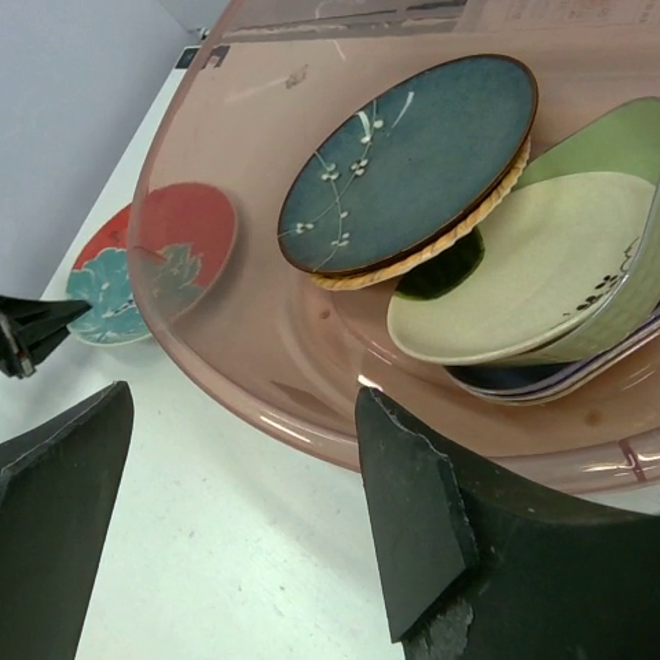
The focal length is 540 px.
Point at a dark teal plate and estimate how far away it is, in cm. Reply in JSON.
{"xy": [410, 158], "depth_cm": 41.2}
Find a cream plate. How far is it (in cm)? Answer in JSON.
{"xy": [527, 268], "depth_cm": 30.0}
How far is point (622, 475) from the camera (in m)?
0.163
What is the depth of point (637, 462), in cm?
16.0
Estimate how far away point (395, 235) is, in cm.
36.6
